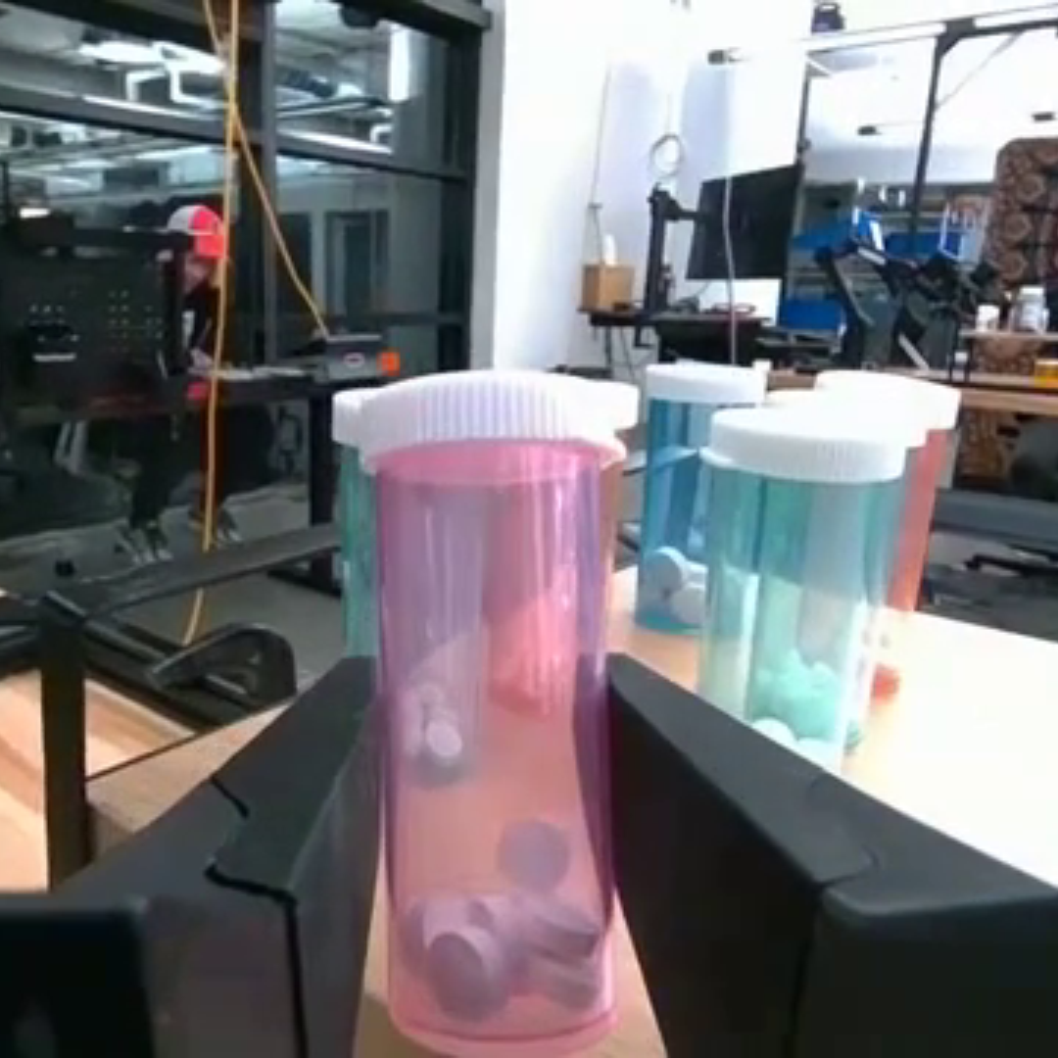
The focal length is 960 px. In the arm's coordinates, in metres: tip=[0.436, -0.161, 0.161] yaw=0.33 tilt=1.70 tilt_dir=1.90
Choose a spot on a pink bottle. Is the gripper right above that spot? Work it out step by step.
Pink bottle: at (489, 780)
Where the gripper would land: (490, 979)
Error right in the image ≈ -0.002 m
Error up in the image ≈ -0.019 m (measured parallel to the ground, though from here the point appears above the landing spot)
Image right, in the arm's axes = (cos(yaw), sin(yaw)) = (cos(0.33), sin(0.33)) = (0.946, 0.324)
Image up, in the arm's axes = (-sin(yaw), cos(yaw)) = (-0.324, 0.946)
Move = error right × image right + error up × image up = -0.002 × (0.946, 0.324) + (-0.019) × (-0.324, 0.946) = (0.004, -0.019) m
Goal = tip + move = (0.436, -0.161) + (0.004, -0.019) = (0.440, -0.180) m
Distance to move = √(0.004² + (-0.019)²) = 0.019 m
Lined up (within 0.02 m)? 0.019 < 0.02, so yes
